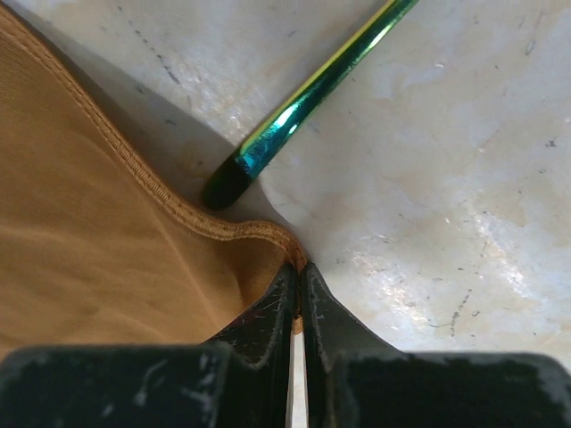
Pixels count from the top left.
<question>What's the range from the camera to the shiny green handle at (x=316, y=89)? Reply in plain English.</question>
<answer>Roughly 102 millimeters from the viewpoint.</answer>
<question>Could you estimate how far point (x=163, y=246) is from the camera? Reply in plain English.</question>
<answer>Somewhere near 152 millimeters.</answer>
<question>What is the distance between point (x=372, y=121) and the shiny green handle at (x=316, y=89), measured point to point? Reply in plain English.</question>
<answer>Roughly 18 millimeters in a straight line.</answer>
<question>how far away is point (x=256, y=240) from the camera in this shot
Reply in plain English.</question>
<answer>The depth is 140 millimeters.</answer>
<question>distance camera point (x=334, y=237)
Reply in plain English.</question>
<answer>The depth is 137 millimeters.</answer>
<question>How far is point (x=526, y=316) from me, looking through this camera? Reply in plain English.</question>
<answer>Roughly 149 millimeters from the viewpoint.</answer>
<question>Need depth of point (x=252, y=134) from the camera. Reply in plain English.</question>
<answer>I'd say 115 millimeters.</answer>
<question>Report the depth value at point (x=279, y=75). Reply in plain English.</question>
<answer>That's 102 millimeters.</answer>
